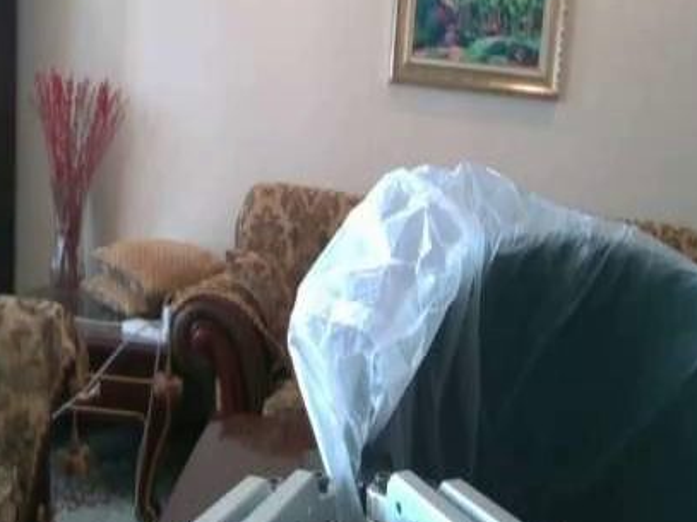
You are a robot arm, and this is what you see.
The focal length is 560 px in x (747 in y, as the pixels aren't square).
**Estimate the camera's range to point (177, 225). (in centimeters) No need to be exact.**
Depth: 265 centimeters.

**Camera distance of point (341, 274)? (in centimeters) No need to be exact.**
21 centimeters.

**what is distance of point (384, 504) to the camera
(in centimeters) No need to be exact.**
Roughly 17 centimeters from the viewpoint.

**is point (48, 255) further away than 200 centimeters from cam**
Yep

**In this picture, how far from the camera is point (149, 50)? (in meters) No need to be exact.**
Around 2.60 meters.

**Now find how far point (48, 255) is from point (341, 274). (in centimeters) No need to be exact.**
About 283 centimeters apart.

